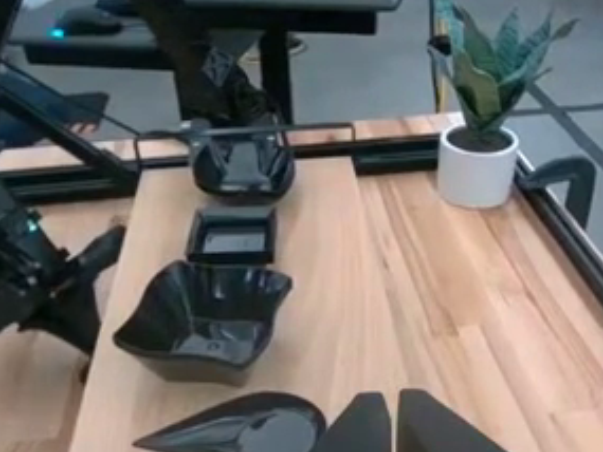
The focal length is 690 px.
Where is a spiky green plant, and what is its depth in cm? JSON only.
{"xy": [491, 68], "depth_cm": 74.7}
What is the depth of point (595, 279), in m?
0.717
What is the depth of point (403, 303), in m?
0.709
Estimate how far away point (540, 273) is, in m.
0.743
